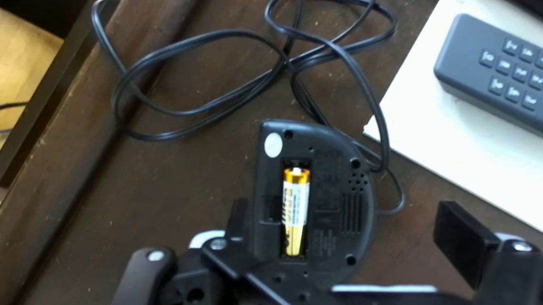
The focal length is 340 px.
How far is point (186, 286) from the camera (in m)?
0.110
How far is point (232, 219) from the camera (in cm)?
13.3
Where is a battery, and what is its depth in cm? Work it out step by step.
Location: (296, 210)
Endpoints: (293, 256), (297, 167)
Size in pixels = sqrt((297 - 293)^2 + (256 - 167)^2) = 89 px
Physical size ≈ 5.0 cm
Depth = focal length * physical size / size in pixels = 340 * 5.0 / 89 = 19.1 cm
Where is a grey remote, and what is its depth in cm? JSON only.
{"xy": [508, 80], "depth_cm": 18.4}
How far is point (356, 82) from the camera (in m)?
0.227
